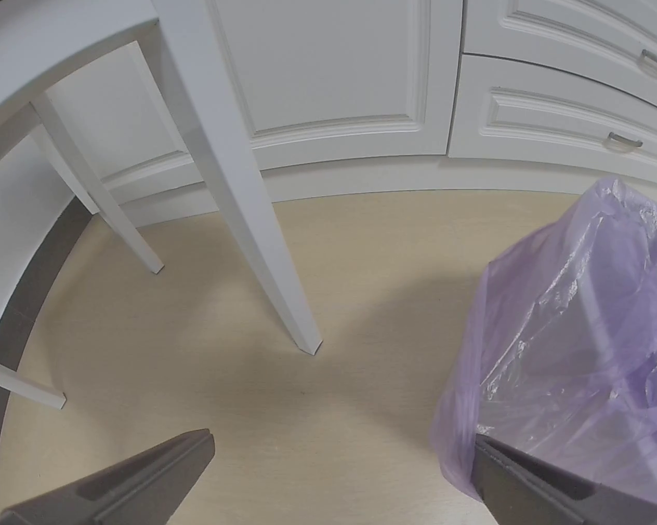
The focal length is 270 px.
[INFO] point (387, 262) / point (476, 469) distance (centimetres): 37
[INFO] camera depth of point (518, 462) (centimetres): 5
[INFO] depth of point (387, 262) (centimetres): 43
